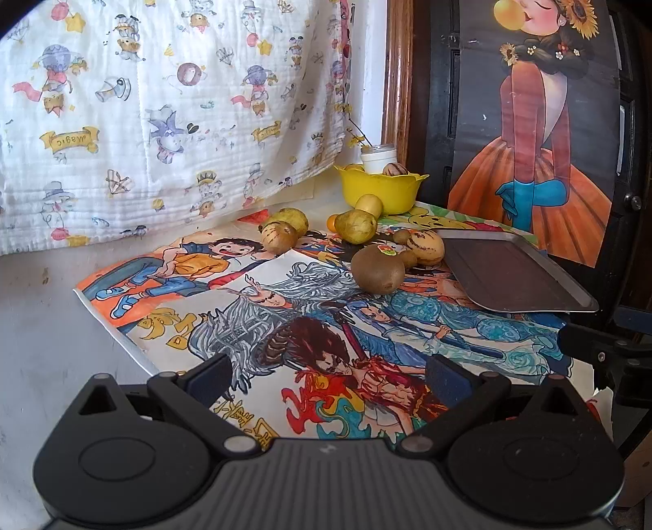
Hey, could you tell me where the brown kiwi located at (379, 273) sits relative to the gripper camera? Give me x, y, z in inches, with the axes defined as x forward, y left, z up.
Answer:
(11.9, -2.0, 0.4)
